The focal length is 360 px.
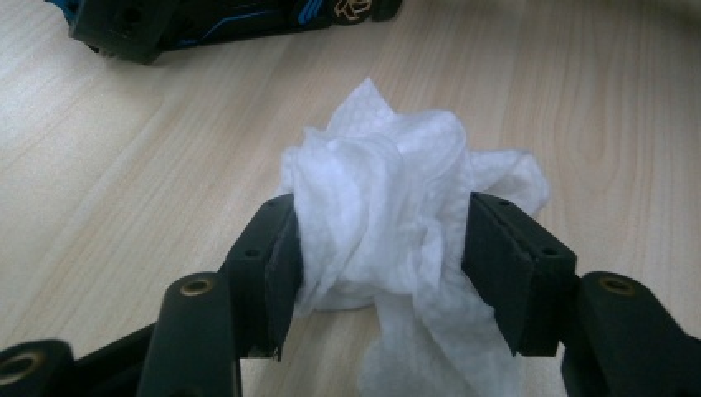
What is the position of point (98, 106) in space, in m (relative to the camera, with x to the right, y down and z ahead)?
(-0.093, -0.034, 0.131)

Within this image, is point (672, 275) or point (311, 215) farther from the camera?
point (672, 275)

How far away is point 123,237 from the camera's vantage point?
0.11 m

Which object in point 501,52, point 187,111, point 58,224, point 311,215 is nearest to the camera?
point 311,215

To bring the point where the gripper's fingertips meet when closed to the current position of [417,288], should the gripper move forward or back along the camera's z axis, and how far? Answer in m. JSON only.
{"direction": "back", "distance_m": 0.027}

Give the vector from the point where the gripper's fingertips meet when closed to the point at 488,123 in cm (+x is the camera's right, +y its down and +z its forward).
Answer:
(4.4, -3.7, 2.6)

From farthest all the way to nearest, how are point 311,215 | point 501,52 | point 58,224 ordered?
point 501,52 > point 58,224 > point 311,215

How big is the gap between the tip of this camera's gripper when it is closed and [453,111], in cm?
5.9

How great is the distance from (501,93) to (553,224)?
60mm

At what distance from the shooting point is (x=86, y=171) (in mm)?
119

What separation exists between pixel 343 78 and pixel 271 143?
0.04m

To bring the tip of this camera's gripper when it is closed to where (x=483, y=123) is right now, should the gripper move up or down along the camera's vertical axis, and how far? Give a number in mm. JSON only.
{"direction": "up", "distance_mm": 37}

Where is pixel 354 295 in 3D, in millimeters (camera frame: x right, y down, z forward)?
(1, 24, 90)

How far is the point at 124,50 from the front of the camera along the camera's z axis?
0.431 ft

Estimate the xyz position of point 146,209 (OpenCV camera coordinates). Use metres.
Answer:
(-0.066, 0.003, 0.114)

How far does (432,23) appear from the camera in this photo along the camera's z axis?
16.4 cm

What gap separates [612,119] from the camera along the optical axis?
0.475 ft

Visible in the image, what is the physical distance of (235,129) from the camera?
0.13 m

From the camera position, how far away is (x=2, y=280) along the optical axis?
10.2 cm

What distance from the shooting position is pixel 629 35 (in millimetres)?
170

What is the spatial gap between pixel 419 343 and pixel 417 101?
0.09m

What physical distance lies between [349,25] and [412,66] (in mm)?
36

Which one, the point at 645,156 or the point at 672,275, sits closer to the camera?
the point at 672,275

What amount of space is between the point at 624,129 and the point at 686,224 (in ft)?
0.14

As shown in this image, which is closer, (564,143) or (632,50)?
(564,143)

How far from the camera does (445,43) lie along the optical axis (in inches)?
6.25

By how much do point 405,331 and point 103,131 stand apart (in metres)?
0.12
